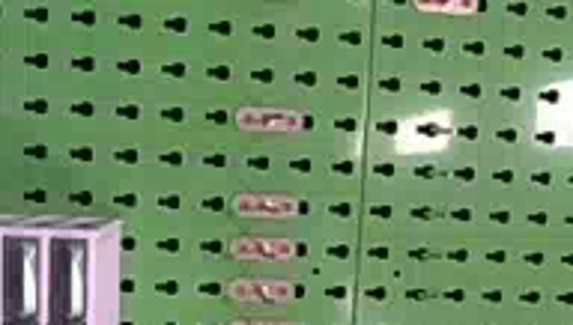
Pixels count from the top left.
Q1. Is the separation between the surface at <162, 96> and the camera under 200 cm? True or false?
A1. True

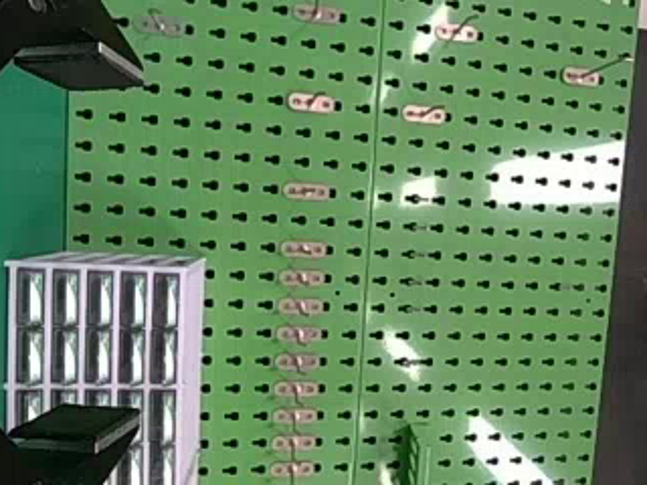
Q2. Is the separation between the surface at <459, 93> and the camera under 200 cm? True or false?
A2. True

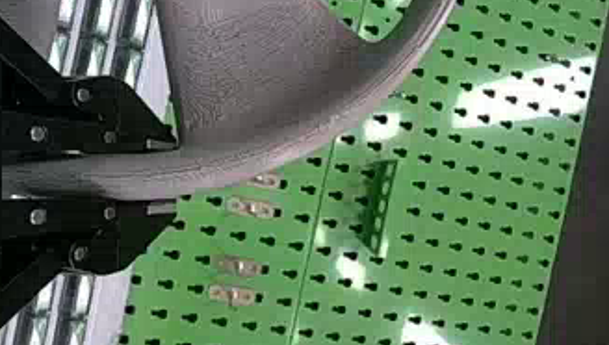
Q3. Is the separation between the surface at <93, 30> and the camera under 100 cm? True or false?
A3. True

